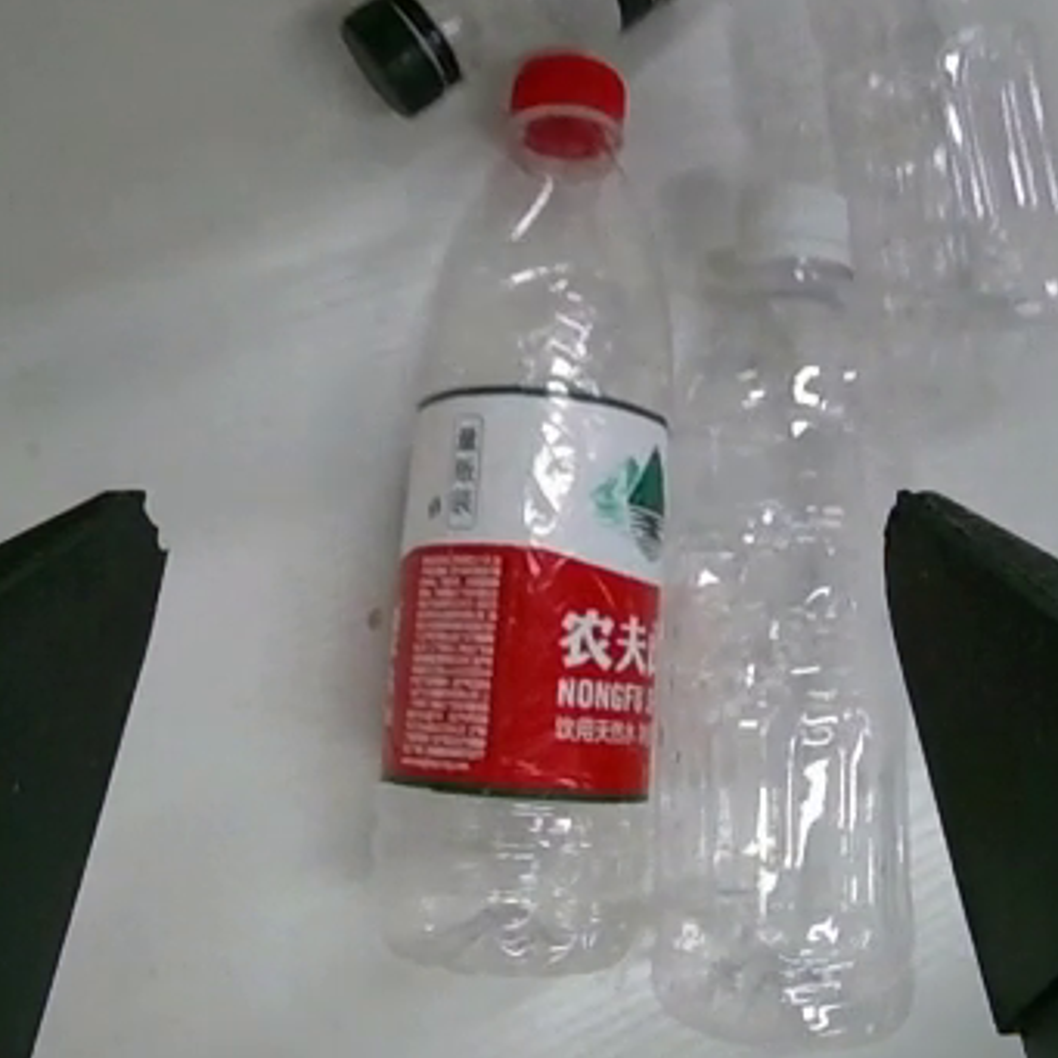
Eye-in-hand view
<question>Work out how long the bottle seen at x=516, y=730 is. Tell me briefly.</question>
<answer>22.5 cm, roughly.</answer>
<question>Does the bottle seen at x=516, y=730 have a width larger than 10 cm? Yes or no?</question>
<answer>No</answer>
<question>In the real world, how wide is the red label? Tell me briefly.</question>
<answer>Looks like 5.8 cm.</answer>
